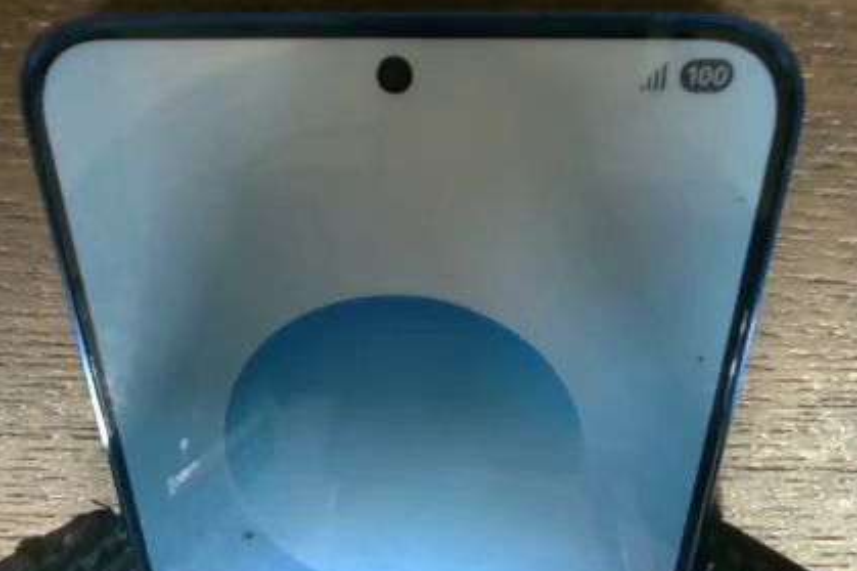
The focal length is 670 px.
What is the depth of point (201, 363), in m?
0.076
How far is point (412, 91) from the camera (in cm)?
6.2
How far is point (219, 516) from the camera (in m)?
0.086
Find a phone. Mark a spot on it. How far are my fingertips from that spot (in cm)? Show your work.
Where the fingertips would meet: pixel (415, 552), depth ≈ 9.5 cm
Phone: pixel (414, 220), depth ≈ 6.7 cm
Ahead = object depth − fingertip depth = 6.7 − 9.5 = -2.8 cm
Right of the fingertips ≈ 0.0 cm
Down from the fingertips ≈ -4.3 cm
Total distance = √(ahead² + right² + down²) = √((-2.8)² + 0.0² + (-4.3)²) = 5.1 cm
